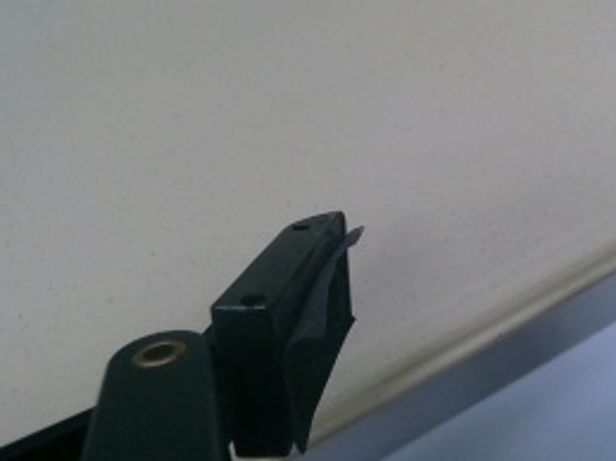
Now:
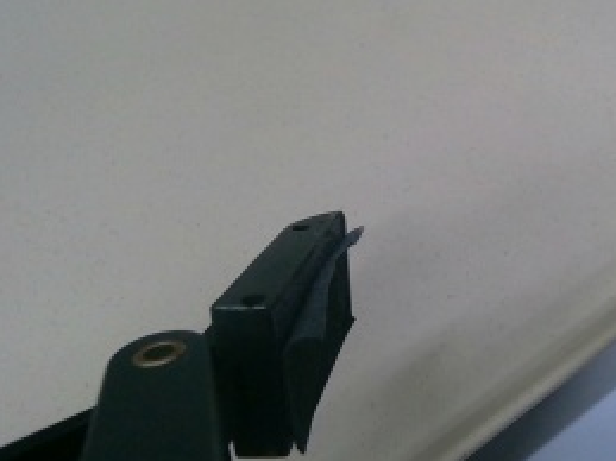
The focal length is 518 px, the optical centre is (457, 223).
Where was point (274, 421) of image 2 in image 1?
on the gripper
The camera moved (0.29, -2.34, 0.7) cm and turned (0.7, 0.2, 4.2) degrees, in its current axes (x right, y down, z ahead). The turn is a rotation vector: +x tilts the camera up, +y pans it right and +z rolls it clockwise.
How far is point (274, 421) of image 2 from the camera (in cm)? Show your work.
Match in image 1: it moves with the camera, so can't triangulate
Depth by eye ≈ 7.3 cm
